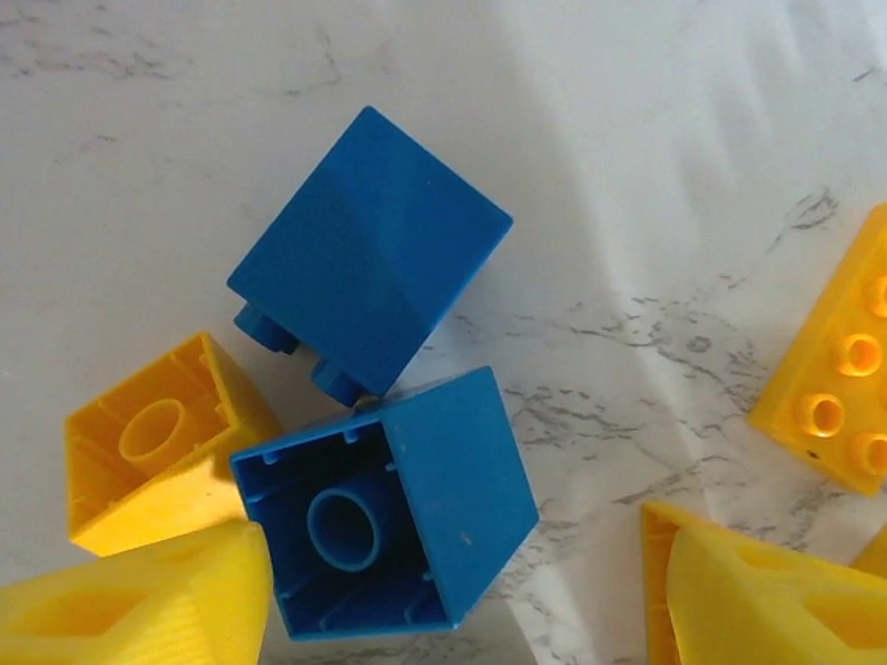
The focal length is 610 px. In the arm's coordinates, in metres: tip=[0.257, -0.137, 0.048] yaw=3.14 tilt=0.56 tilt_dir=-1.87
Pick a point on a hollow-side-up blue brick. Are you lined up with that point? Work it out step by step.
Hollow-side-up blue brick: at (386, 502)
Going straight down, the gripper lands at: (469, 555)
Gap right in the picture ≈ -0.013 m
Gap up in the picture ≈ 0.007 m
Picture right, in the arm's axes = (cos(yaw), sin(yaw)) = (cos(3.14), sin(3.14)) = (-1.000, 0.002)
Picture up, in the arm's axes = (-sin(yaw), cos(yaw)) = (-0.002, -1.000)
Move = gap right × picture right + gap up × picture up = -0.013 × (-1.000, 0.002) + 0.007 × (-0.002, -1.000) = (0.013, -0.007) m
New position = tip + move = (0.257, -0.137) + (0.013, -0.007) = (0.270, -0.144) m
Length of the move = √(0.013² + (-0.007)²) = 0.015 m
Lined up (within 0.02 m)? 0.015 < 0.02, so yes
